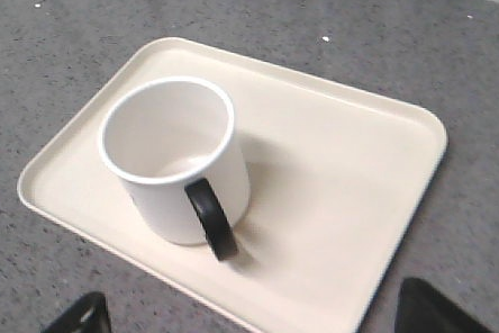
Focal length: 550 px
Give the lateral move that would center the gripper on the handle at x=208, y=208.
0.029 m to the left
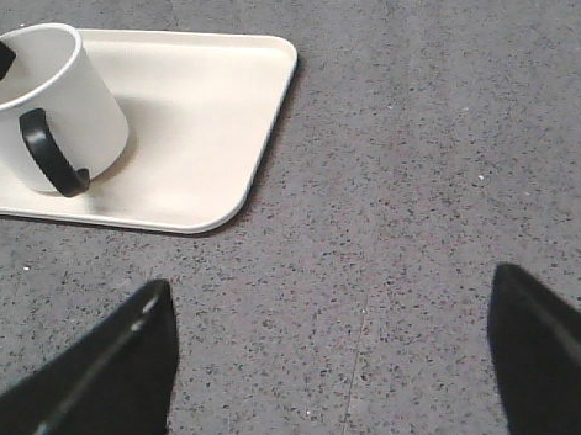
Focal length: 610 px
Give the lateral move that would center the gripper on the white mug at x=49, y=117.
0.181 m to the left
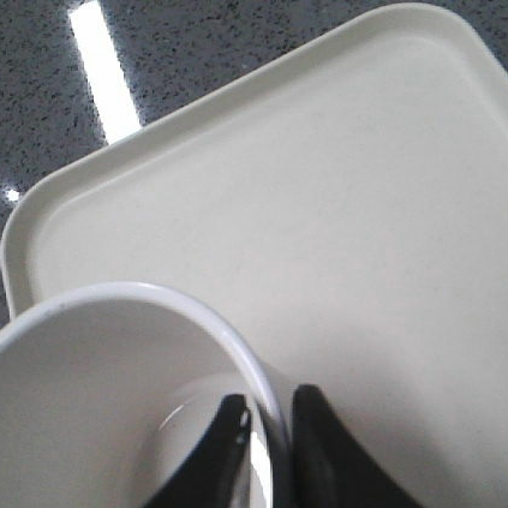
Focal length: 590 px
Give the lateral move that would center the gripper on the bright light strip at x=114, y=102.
0.080 m to the left
